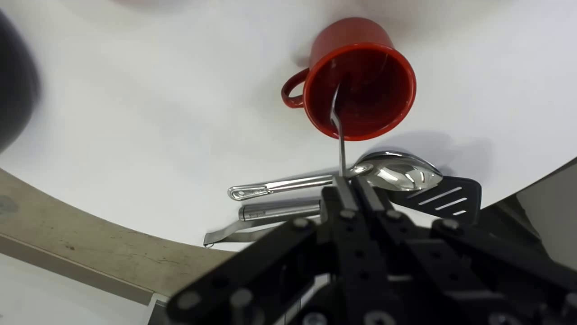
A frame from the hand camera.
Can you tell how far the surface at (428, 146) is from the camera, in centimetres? That's 40.2 cm.
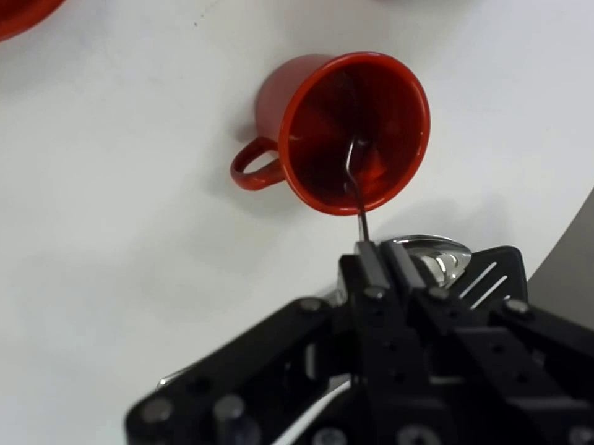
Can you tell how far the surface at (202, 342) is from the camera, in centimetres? That's 37.4 cm.
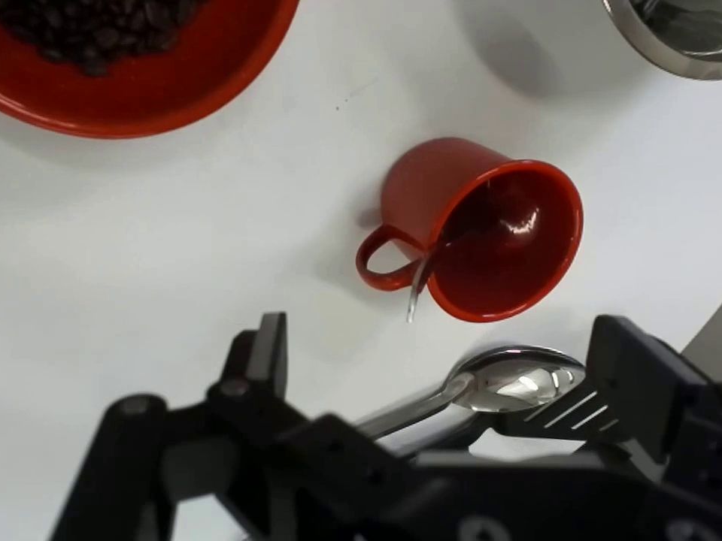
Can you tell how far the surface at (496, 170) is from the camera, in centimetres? That's 27.2 cm.
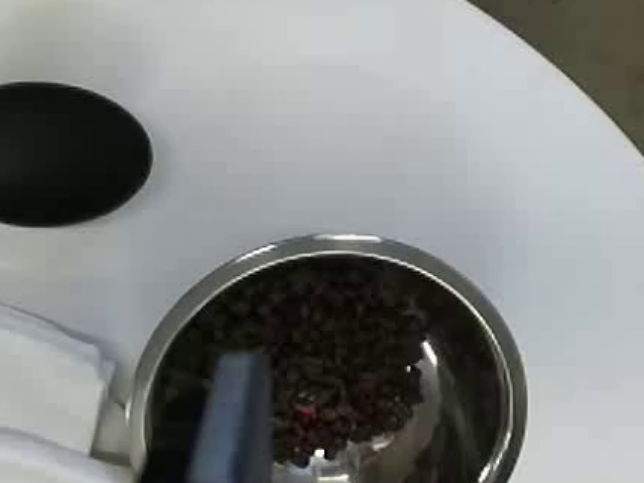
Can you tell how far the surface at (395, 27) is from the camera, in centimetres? That's 56.1 cm.
